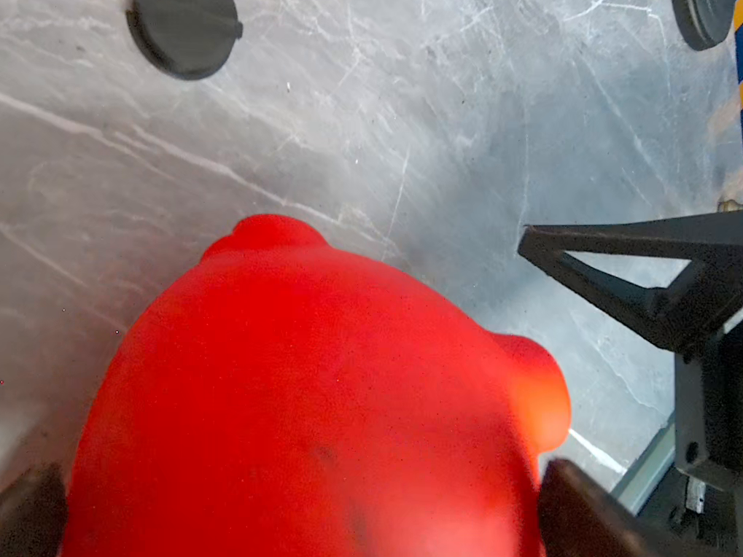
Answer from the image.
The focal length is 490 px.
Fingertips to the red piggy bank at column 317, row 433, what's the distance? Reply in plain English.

The distance separating the red piggy bank at column 317, row 433 from the fingertips is 25 millimetres.

